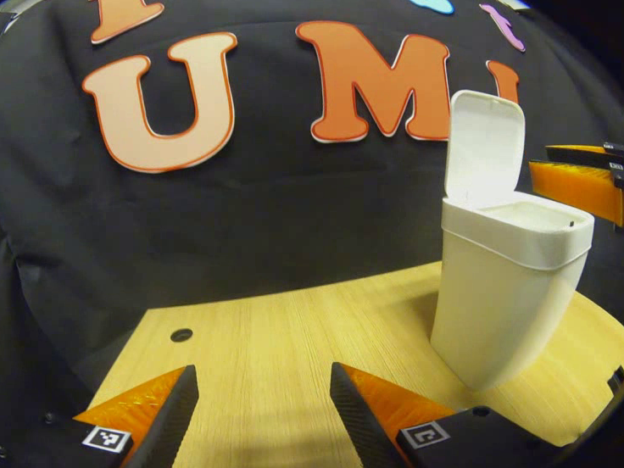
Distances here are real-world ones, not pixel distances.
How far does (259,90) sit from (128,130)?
0.25m

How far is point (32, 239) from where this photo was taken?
34.7cm

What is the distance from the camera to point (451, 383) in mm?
305

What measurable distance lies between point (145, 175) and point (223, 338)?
1.248ft

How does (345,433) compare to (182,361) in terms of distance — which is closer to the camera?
(345,433)

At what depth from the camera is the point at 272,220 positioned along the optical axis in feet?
1.69

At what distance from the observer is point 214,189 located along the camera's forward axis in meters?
0.47

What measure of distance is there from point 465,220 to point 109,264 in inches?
25.27

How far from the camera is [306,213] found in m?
0.52

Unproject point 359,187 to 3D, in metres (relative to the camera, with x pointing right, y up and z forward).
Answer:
(0.095, 0.103, 0.526)

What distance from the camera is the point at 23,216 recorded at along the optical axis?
32.7 centimetres

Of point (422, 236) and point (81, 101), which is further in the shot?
point (422, 236)

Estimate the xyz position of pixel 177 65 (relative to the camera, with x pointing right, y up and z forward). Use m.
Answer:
(-0.219, 0.360, 0.361)

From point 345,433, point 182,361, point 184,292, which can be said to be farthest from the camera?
point 184,292

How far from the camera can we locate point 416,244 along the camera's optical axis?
61.8cm

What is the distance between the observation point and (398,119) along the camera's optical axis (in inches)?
19.08

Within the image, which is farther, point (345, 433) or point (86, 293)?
point (86, 293)

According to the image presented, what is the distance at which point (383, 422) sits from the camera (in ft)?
0.26

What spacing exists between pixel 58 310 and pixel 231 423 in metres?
0.49

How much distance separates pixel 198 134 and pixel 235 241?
0.24m

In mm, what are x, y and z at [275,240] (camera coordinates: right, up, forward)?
(-72, -14, 532)

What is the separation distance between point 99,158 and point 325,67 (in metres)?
0.48

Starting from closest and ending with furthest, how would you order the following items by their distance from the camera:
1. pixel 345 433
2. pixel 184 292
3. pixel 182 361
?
pixel 345 433
pixel 182 361
pixel 184 292
